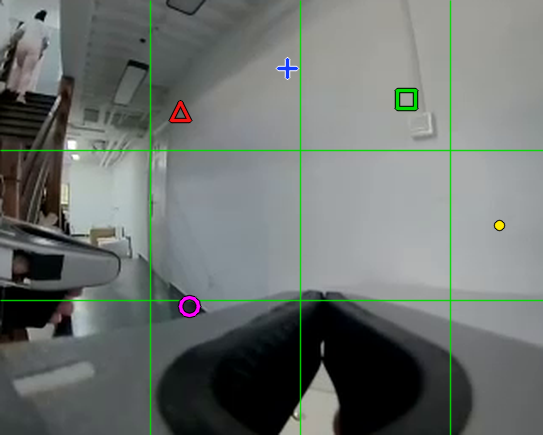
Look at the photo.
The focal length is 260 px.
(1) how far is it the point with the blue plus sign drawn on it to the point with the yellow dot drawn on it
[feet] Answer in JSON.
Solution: {"estimate_ft": 4.4}
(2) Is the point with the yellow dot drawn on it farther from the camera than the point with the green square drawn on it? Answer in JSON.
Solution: {"estimate": false}
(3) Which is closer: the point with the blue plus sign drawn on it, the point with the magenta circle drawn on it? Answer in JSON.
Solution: {"estimate": "point with the blue plus sign drawn on it"}
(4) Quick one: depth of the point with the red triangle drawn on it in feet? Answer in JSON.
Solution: {"estimate_ft": 9.4}
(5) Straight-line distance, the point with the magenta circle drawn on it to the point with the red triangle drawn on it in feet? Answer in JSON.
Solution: {"estimate_ft": 7.1}
